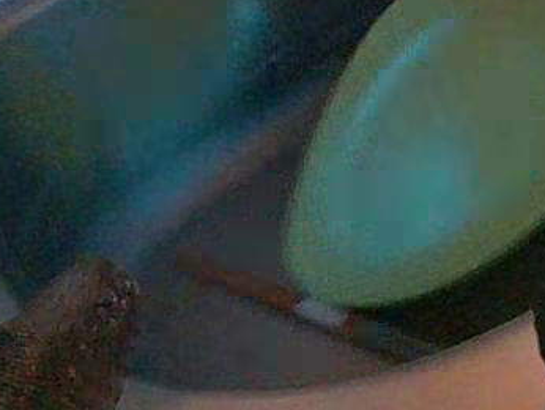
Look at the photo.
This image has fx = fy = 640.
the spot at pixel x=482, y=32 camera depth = 0.37 metres
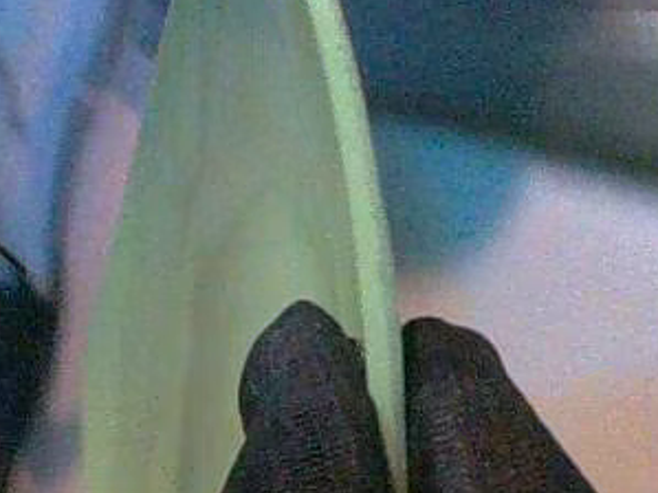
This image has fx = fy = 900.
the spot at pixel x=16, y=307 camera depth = 0.48 metres
